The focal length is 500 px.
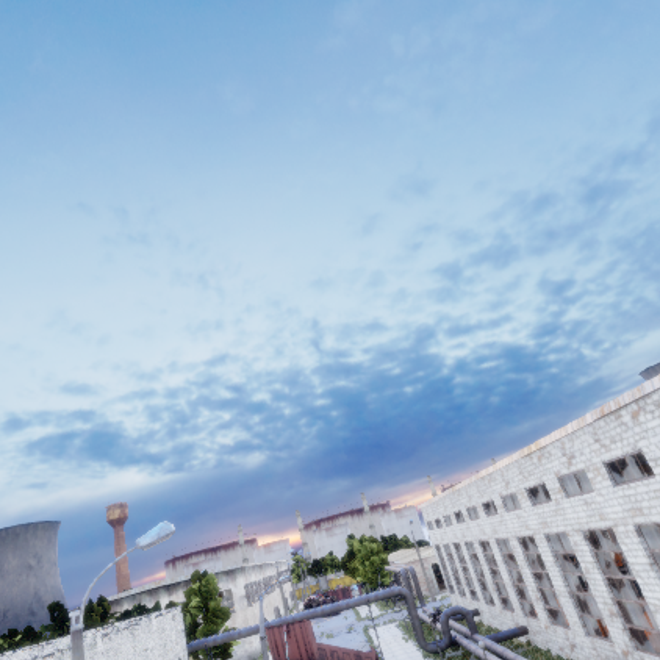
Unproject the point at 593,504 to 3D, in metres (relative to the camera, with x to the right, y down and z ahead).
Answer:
(11.66, 7.88, 23.21)

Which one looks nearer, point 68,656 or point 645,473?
point 68,656

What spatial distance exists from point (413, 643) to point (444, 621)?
9767 mm

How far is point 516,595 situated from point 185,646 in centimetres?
2362

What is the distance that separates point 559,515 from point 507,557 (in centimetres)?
1286

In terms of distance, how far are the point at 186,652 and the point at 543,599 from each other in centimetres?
2433

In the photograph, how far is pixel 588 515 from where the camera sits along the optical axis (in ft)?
78.2

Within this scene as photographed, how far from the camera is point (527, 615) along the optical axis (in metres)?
35.0

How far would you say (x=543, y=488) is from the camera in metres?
61.2

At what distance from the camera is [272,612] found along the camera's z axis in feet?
251

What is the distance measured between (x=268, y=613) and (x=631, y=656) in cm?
5930

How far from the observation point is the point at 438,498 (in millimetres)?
49260

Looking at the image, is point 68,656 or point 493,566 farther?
point 493,566

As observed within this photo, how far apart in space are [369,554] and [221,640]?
41.4 metres

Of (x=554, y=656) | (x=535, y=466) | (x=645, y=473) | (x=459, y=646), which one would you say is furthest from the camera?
(x=645, y=473)

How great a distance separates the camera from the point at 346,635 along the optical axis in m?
57.7

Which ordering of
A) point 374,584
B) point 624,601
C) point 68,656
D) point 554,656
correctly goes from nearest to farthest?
point 68,656
point 624,601
point 554,656
point 374,584

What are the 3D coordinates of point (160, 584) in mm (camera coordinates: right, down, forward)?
(-19710, 29345, 55954)

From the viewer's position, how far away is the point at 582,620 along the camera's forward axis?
2724 cm

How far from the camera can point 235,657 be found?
53.7 m

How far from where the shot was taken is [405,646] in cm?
4434

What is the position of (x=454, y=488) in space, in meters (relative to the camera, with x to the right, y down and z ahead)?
(10.35, 13.64, 43.31)

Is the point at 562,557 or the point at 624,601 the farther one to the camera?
the point at 562,557
